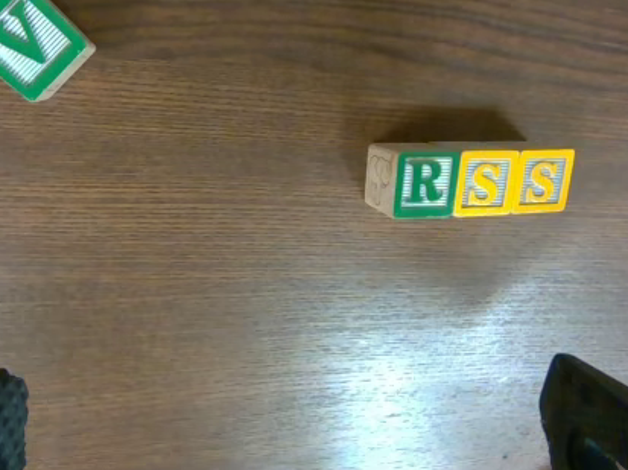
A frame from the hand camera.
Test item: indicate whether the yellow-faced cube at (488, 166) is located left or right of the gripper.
right

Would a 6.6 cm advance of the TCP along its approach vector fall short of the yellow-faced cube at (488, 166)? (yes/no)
Yes

